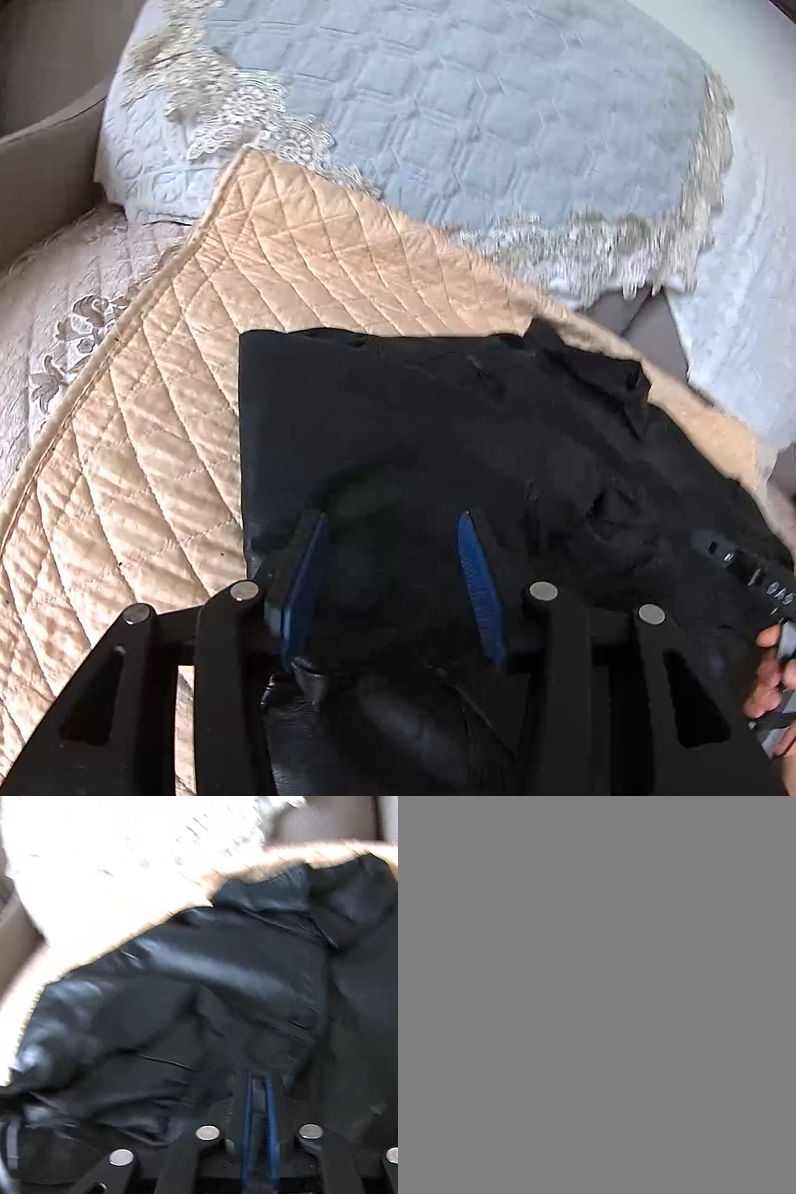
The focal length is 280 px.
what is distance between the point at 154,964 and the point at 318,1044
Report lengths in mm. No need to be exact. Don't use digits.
one hundred eighty-six millimetres
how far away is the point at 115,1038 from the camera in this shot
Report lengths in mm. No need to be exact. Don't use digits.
two hundred thirty-three millimetres
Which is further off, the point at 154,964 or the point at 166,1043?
the point at 154,964
